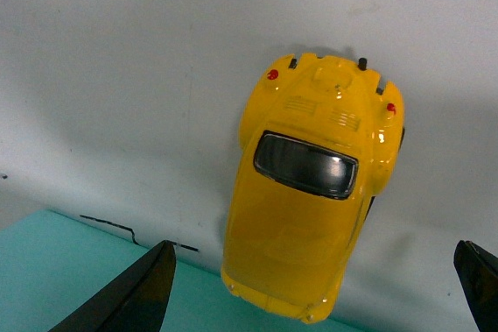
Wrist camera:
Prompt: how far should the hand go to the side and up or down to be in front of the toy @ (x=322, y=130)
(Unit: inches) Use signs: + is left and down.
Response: -0.1, -1.3

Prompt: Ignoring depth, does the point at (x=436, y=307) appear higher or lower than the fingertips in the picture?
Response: lower

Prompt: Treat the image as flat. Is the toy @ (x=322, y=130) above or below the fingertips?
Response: above

